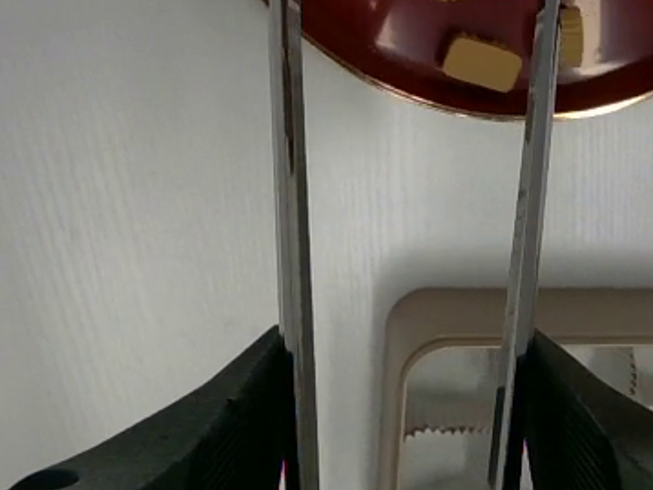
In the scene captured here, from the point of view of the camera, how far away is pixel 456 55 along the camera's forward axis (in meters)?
0.298

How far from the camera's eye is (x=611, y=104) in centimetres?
30.0

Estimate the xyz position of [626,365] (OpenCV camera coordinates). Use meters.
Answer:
(0.150, 0.060, 0.342)

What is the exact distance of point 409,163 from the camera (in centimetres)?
33.5

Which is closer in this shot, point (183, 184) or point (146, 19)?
point (146, 19)

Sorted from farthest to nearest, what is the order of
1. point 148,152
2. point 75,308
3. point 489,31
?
point 75,308, point 148,152, point 489,31

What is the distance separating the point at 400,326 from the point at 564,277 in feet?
0.301

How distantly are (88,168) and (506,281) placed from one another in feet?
0.667

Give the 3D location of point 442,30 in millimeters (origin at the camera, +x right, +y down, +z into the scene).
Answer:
(51, -94, 310)

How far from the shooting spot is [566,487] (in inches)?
3.65

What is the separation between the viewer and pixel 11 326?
0.357 metres

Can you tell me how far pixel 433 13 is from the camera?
0.308m

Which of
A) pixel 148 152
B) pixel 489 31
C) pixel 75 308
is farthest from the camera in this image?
pixel 75 308

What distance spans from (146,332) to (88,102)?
0.111 m

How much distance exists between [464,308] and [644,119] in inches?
5.00

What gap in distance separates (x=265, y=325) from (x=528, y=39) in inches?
7.26

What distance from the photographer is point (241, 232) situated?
344 millimetres

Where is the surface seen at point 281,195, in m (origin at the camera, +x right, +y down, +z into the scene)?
(-0.020, -0.023, 0.335)

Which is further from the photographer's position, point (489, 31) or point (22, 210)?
point (22, 210)

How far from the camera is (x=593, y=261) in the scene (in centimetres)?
35.4

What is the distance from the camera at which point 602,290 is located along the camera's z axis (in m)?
0.354

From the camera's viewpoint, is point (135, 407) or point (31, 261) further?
point (135, 407)

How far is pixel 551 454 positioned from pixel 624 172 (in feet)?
0.887
